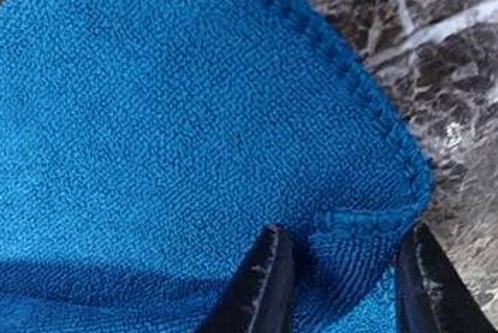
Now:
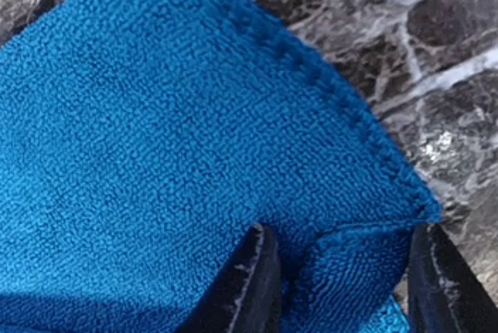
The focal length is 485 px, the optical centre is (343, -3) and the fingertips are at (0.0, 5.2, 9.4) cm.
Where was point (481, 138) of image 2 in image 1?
[476, 93]
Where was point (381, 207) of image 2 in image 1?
[372, 164]
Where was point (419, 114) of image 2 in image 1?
[412, 67]
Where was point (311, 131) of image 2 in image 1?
[300, 79]
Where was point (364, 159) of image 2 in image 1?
[352, 110]
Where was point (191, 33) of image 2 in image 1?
out of view
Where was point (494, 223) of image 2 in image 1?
[492, 183]
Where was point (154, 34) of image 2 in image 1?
out of view
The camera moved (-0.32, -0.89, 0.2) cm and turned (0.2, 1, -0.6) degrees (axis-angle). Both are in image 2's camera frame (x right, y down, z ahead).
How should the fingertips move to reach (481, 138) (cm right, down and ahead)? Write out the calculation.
Same point in image 1: (476, 93)
Lens distortion: too large to triangulate
Estimated depth ≈ 9.9 cm
Right of the camera ≈ 3.0 cm
Down from the camera ≈ 3.0 cm
From the fingertips = (right, down, depth) - fingertips = (3.0, 3.0, 9.9) - (0.0, 5.2, 9.4) = (3.0, -2.2, 0.5) cm
Would closing now pinch that exact spot? maybe
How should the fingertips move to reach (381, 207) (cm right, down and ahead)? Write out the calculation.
Same point in image 1: (372, 164)
Lens distortion: too large to triangulate
Estimated depth ≈ 9.4 cm
Right of the camera ≈ 0.8 cm
Down from the camera ≈ 4.4 cm
From the fingertips = (right, down, depth) - fingertips = (0.8, 4.4, 9.4) - (0.0, 5.2, 9.4) = (0.8, -0.8, 0.0) cm
Would closing now pinch that exact spot? yes
